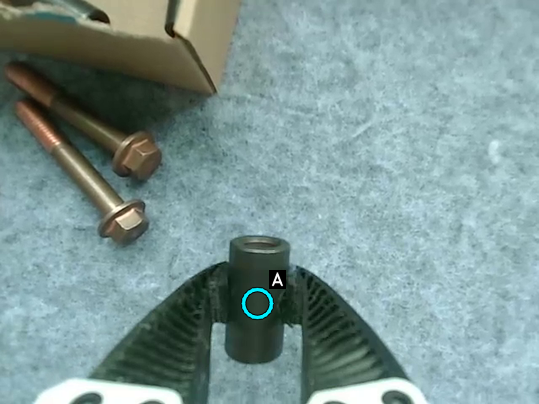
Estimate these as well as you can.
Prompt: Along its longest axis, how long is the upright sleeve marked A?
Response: Around 1.5 inches.

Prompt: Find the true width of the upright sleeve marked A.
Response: Around 0.6 inches.

